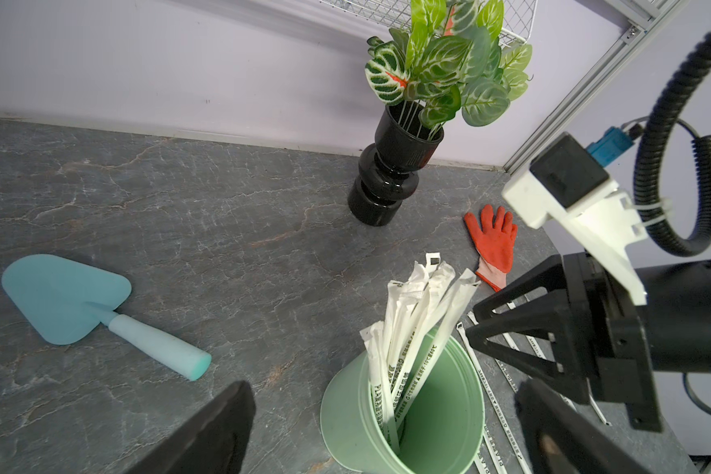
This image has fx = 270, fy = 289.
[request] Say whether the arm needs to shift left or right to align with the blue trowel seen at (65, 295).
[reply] The lateral correction needed for the blue trowel seen at (65, 295) is to the left.
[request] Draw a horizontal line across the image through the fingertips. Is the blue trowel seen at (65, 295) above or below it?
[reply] The blue trowel seen at (65, 295) appears above the fingertips in the image.
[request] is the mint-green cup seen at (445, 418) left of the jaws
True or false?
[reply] False.
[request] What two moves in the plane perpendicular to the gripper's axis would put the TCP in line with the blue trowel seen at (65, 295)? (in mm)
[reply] In gripper coordinates, pointing the fingers straight at the blue trowel seen at (65, 295) calls for a shift of 317 millimeters left and 83 millimeters down.
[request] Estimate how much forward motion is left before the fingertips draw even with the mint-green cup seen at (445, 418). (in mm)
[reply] Looking down the gripper's axis, the fingertips are behind the mint-green cup seen at (445, 418) by 93 millimeters.
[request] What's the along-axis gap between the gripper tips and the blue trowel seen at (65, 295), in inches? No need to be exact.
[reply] Along the gripper's pointing direction, the blue trowel seen at (65, 295) lies ahead of the fingertips by 6 inches.
